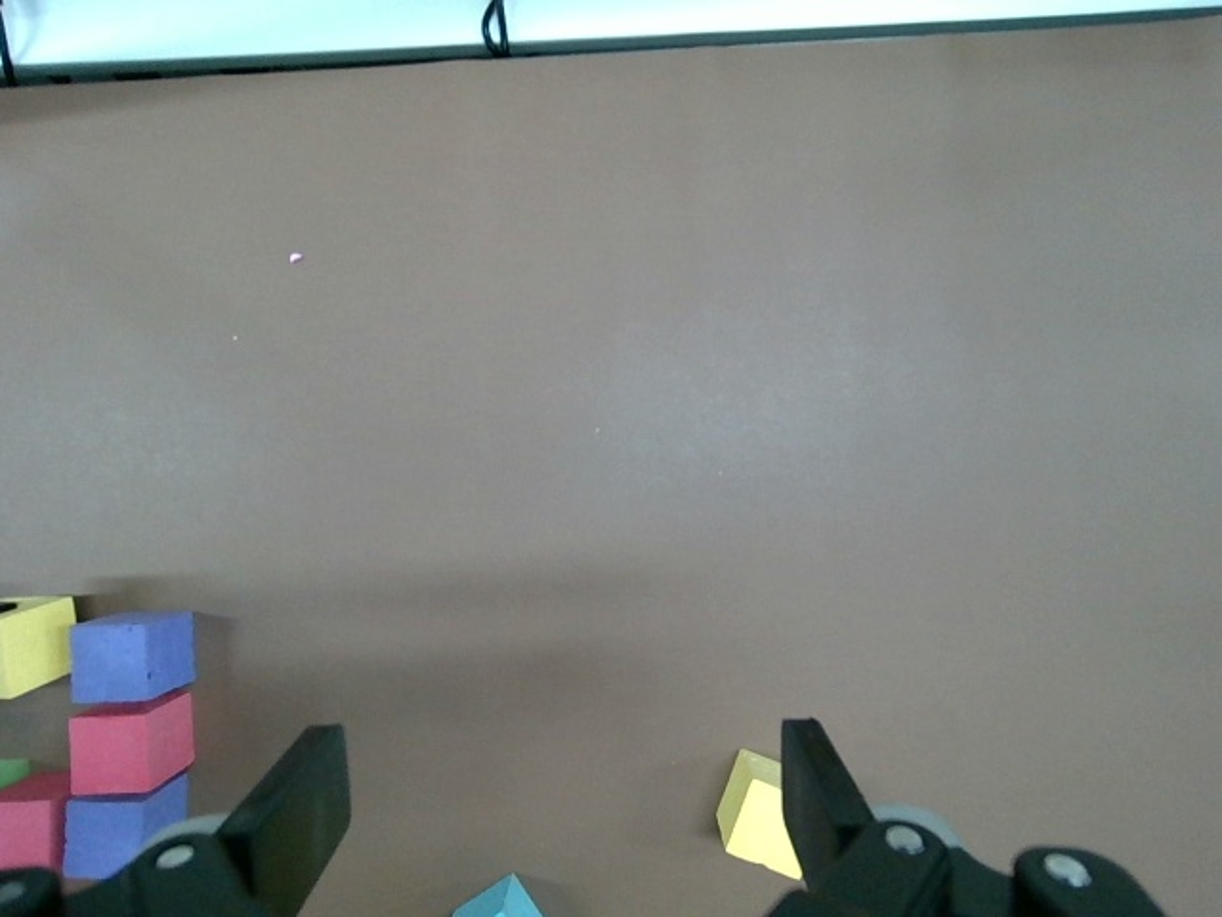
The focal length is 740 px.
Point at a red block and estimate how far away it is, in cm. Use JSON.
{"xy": [128, 746], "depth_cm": 55.8}
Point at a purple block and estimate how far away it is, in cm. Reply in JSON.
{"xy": [134, 658], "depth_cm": 55.8}
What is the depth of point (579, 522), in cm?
61.0
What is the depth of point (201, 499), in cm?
62.0
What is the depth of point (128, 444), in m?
0.623
